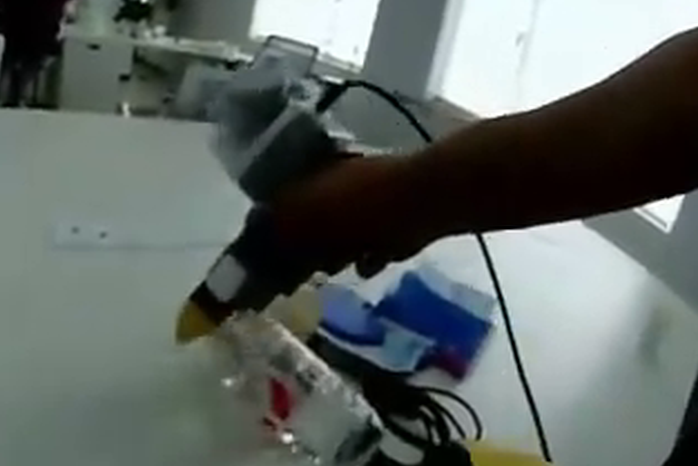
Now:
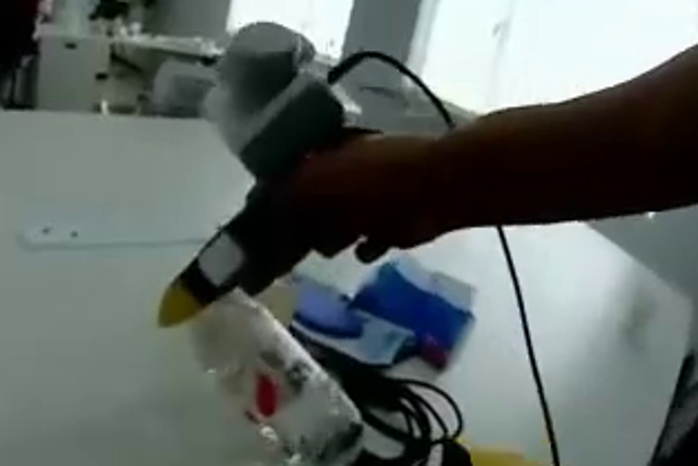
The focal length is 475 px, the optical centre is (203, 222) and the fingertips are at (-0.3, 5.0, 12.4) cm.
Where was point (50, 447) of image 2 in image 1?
[63, 445]
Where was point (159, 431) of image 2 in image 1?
[172, 433]
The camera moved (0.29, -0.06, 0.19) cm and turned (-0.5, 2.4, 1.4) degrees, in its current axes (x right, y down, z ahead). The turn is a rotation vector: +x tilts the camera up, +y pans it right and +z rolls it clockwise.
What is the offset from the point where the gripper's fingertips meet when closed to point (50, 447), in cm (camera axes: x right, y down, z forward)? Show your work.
In image 1: (63, 445)
Lens distortion: too large to triangulate
Depth by eye: about 27.7 cm
Right of the camera: about -10.1 cm
Down from the camera: about 14.8 cm
Offset = (right, down, depth) - fingertips = (-10.1, 14.8, 27.7) - (-0.3, 5.0, 12.4) = (-9.8, 9.8, 15.3) cm
Is that point where the fingertips would close? no
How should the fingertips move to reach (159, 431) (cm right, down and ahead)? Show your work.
In image 1: (172, 433)
Lens distortion: too large to triangulate
Depth by eye: about 30.7 cm
Right of the camera: about -3.1 cm
Down from the camera: about 14.6 cm
Offset = (right, down, depth) - fingertips = (-3.1, 14.6, 30.7) - (-0.3, 5.0, 12.4) = (-2.8, 9.6, 18.3) cm
Is that point where the fingertips would close? no
